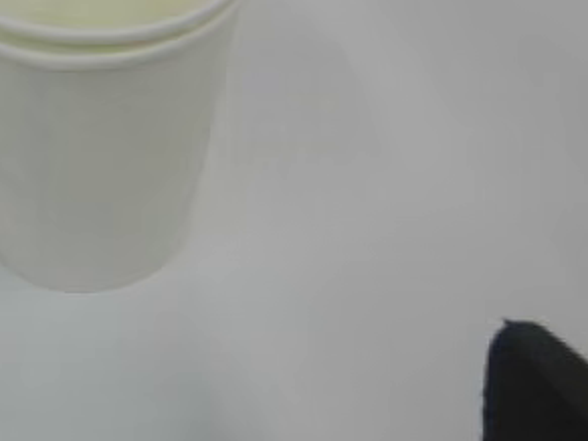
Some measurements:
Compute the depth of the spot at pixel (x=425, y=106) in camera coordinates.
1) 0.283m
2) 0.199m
1) 0.283m
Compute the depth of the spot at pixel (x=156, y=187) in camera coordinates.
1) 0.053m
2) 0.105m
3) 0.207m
3) 0.207m
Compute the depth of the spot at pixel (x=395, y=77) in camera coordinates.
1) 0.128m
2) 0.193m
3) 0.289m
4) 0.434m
3) 0.289m
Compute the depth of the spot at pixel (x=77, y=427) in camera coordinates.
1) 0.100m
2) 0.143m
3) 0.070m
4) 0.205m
4) 0.205m
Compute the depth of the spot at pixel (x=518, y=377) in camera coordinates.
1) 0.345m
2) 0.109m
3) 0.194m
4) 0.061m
2) 0.109m
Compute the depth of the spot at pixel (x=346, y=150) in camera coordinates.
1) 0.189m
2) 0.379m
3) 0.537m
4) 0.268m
4) 0.268m
